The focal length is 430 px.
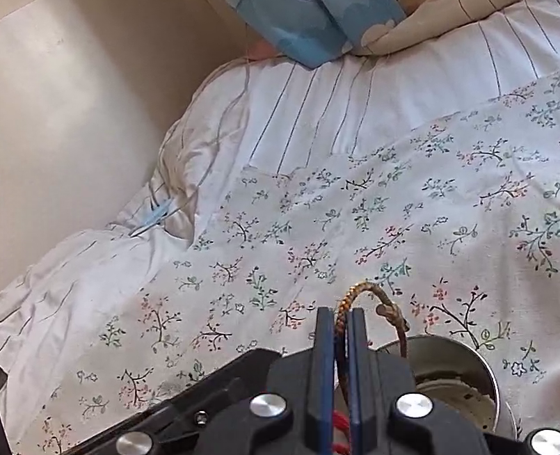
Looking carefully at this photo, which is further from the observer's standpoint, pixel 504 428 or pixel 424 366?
pixel 424 366

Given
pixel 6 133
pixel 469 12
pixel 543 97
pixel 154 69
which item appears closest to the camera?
pixel 543 97

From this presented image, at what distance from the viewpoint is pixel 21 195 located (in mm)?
774

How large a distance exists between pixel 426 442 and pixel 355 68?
865 mm

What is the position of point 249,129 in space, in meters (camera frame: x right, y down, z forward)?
(-0.057, -0.175, 0.761)

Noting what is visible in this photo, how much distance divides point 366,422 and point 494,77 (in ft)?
1.812

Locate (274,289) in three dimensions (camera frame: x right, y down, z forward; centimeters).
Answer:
(-0.7, 6.6, 46.0)

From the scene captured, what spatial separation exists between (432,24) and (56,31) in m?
0.862

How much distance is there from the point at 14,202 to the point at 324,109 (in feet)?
2.143

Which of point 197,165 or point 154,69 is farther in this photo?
point 154,69

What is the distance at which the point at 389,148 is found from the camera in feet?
1.720

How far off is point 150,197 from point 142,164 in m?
0.135

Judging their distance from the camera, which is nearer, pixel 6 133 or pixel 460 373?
pixel 460 373

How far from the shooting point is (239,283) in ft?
1.514

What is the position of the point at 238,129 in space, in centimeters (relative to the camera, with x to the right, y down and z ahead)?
(-7.9, -17.9, 77.1)

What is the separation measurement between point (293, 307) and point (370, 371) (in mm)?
288

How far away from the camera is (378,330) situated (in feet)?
0.975

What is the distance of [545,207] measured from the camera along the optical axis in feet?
0.843

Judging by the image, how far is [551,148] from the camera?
12.61 inches

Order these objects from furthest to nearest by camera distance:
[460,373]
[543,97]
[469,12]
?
[469,12] → [543,97] → [460,373]

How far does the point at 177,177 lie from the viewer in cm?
83.6

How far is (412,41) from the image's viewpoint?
777 millimetres

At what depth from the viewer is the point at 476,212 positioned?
0.321 meters
